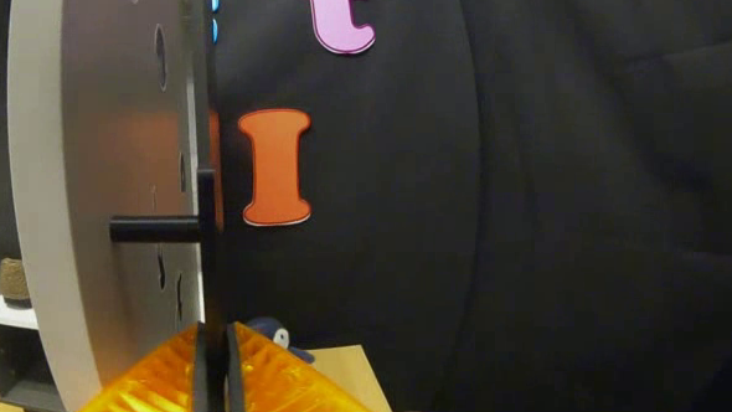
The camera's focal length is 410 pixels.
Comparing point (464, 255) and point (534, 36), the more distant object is point (464, 255).
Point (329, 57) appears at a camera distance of eight hundred fifty-one millimetres.
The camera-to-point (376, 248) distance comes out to nine hundred forty-two millimetres.
